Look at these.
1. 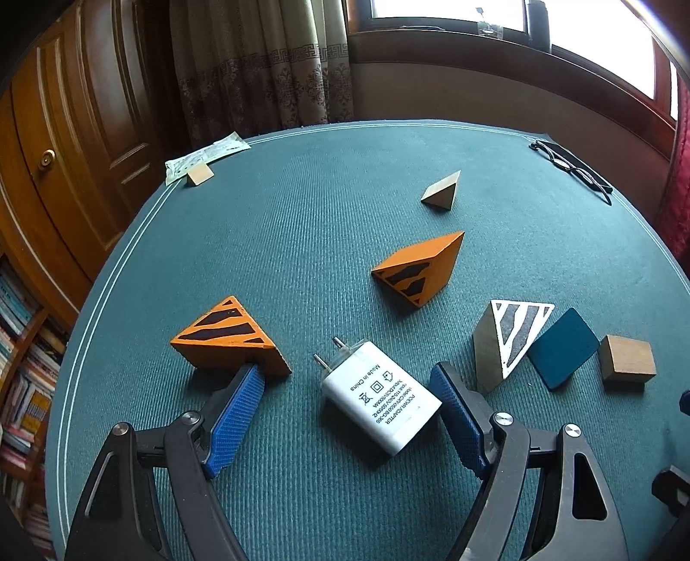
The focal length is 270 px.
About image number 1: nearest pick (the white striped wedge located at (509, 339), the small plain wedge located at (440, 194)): the white striped wedge
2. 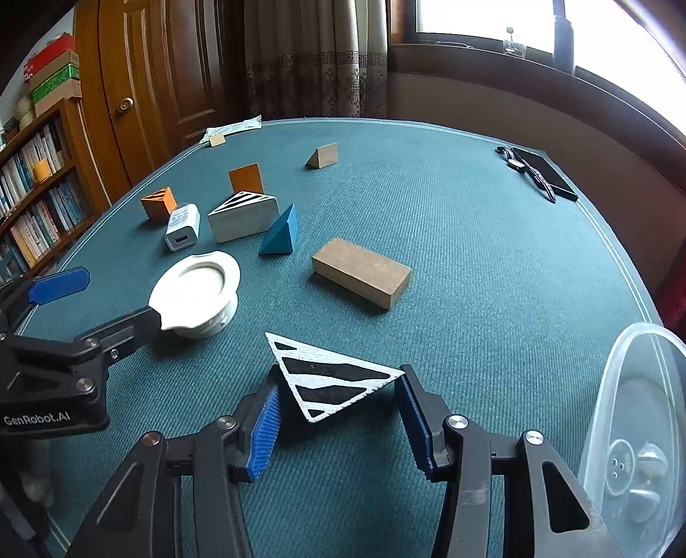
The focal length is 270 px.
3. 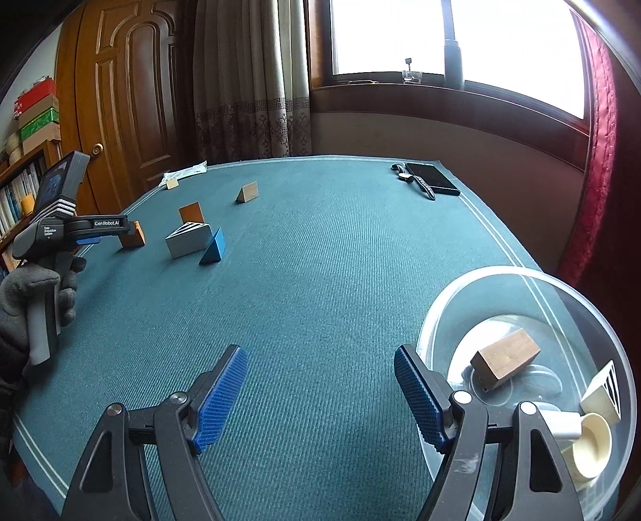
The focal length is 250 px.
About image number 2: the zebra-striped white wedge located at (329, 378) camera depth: 93 mm
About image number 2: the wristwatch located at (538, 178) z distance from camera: 280 mm
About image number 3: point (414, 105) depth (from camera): 591 mm
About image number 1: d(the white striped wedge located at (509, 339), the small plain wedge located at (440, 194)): 146 mm
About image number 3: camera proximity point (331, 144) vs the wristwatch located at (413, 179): the wristwatch located at (413, 179)
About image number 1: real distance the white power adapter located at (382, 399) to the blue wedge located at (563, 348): 104 mm
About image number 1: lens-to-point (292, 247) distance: 188 mm
